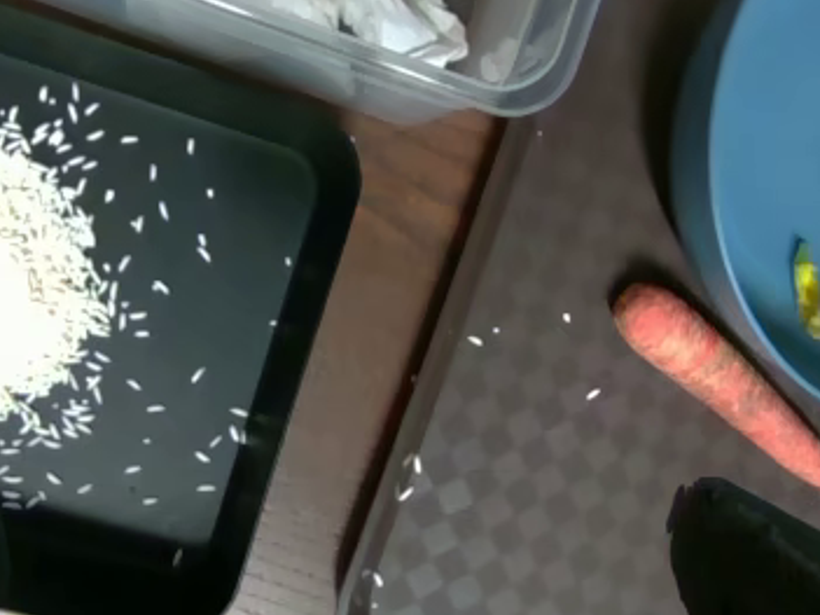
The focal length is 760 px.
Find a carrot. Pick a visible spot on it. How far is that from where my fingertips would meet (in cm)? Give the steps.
Where the fingertips would meet: at (326, 523), depth ≈ 9.5 cm
Carrot: at (666, 333), depth ≈ 29.0 cm
Ahead = object depth - fingertip depth = 29.0 - 9.5 = 19.5 cm
Right of the fingertips ≈ 12.9 cm
Down from the fingertips ≈ -0.4 cm
Total distance = sqrt(ahead^2 + right^2 + down^2) = sqrt(19.5^2 + 12.9^2 + (-0.4)^2) = 23.4 cm
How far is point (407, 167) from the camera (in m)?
0.302
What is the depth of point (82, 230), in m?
0.283
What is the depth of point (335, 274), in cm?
29.9
